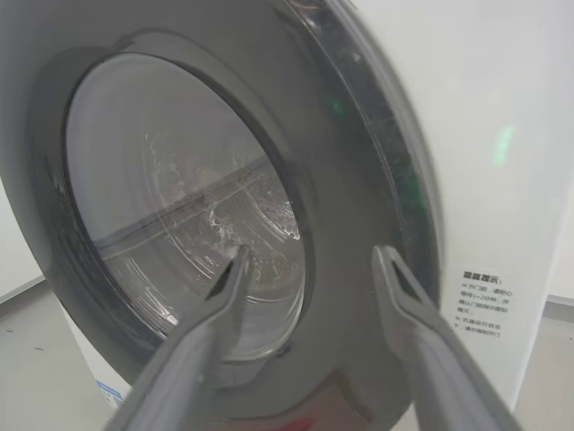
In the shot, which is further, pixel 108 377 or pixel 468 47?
pixel 108 377

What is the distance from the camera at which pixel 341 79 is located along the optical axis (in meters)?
0.163

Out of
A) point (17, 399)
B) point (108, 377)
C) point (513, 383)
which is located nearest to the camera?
point (513, 383)

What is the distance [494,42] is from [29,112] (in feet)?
1.250

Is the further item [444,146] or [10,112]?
[10,112]

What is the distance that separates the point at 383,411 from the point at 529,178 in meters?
0.173

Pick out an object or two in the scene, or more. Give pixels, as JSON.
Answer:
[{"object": "door", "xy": [189, 204]}]

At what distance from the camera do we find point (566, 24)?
0.464 ft

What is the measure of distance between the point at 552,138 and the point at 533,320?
11.0 centimetres

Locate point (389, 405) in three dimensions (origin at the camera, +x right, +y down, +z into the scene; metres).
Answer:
(0.068, 0.127, 0.219)

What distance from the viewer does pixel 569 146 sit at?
0.158 m

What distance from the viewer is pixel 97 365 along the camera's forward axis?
54.2 cm

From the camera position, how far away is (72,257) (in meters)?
0.404

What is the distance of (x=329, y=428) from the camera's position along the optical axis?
259 mm

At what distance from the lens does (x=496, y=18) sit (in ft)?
0.502

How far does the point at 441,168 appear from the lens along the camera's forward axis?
0.623ft

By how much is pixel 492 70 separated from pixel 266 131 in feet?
0.397

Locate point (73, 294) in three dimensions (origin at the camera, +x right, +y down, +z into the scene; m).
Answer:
(-0.261, 0.097, 0.415)
